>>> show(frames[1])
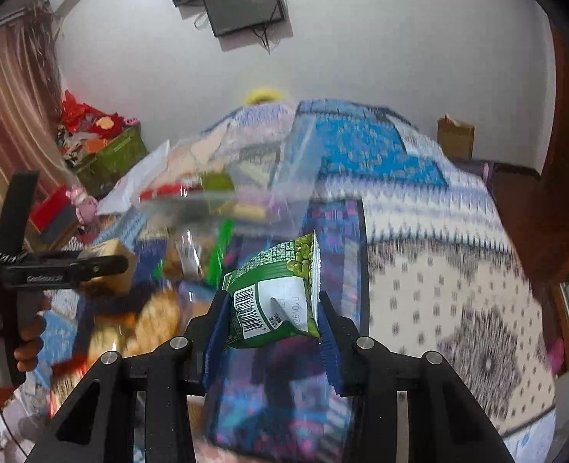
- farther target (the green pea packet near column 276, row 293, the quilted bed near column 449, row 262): the quilted bed
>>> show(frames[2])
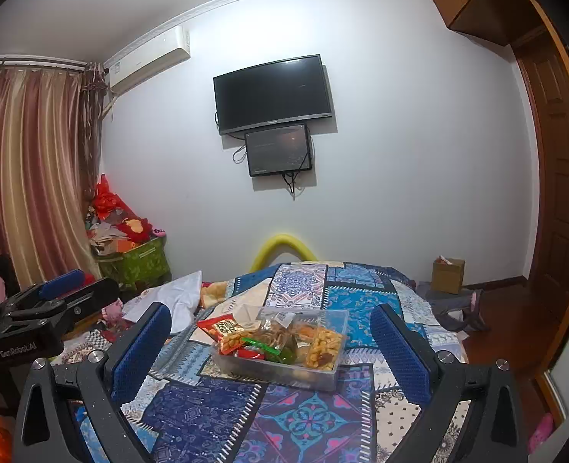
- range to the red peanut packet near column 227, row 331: 44 cm
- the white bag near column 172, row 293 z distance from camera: 101 cm
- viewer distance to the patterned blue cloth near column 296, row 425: 28 cm
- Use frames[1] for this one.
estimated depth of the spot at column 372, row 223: 25 cm
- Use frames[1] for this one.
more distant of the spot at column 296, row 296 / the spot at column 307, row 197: the spot at column 307, row 197
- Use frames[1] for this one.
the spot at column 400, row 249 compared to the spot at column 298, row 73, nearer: the spot at column 400, row 249
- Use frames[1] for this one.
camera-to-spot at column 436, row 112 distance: 107 cm
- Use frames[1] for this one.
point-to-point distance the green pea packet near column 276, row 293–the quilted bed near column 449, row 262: 19 cm
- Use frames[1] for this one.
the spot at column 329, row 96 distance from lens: 119 cm
